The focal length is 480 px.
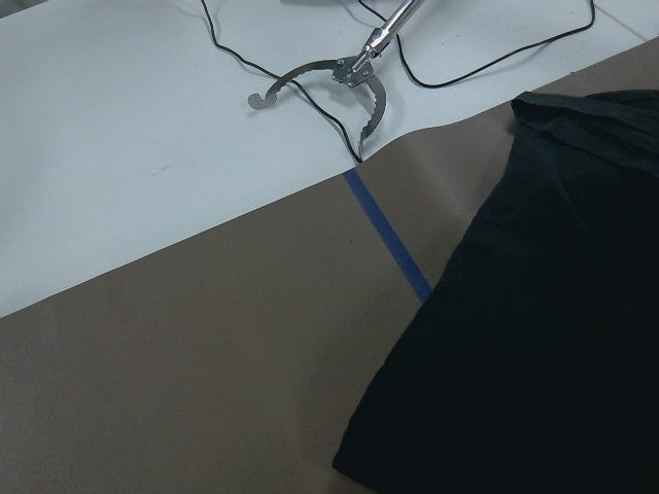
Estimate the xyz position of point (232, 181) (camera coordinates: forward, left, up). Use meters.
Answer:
(0.516, 0.105, 0.073)

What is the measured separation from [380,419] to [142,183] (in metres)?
0.40

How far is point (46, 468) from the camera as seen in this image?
0.28 meters

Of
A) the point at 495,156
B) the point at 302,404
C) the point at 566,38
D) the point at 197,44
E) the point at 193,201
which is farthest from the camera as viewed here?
the point at 197,44

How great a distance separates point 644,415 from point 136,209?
474 mm

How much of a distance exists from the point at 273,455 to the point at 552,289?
0.607 ft

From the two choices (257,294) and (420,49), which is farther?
(420,49)

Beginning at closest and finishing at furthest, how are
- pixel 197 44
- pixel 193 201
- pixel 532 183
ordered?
1. pixel 532 183
2. pixel 193 201
3. pixel 197 44

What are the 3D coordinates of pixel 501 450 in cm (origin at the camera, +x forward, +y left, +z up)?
(24.2, -8.7, -10.2)

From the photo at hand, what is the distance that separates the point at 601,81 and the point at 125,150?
49.4 cm

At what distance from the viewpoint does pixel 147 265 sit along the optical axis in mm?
345

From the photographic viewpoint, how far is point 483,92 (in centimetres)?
53.9

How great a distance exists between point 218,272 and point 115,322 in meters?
0.08

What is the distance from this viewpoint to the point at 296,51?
0.62 metres

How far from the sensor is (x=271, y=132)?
54.9 centimetres

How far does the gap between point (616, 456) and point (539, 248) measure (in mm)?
119

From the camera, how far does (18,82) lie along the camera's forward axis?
67.1 cm

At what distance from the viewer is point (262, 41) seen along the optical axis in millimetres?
647

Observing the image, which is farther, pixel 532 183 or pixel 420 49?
pixel 420 49

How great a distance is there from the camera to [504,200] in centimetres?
31.8

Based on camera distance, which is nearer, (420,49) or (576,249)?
(576,249)

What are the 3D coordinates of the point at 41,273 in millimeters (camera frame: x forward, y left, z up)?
(485, 293, -24)

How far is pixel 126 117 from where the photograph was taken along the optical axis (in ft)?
1.96
